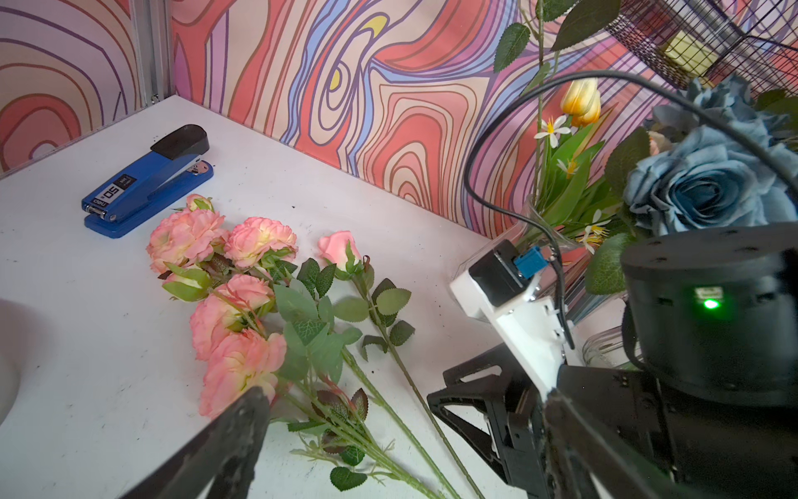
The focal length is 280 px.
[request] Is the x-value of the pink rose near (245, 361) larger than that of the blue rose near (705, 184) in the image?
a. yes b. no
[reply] b
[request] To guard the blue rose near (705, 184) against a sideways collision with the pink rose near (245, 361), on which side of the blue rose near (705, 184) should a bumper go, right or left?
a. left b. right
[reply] a
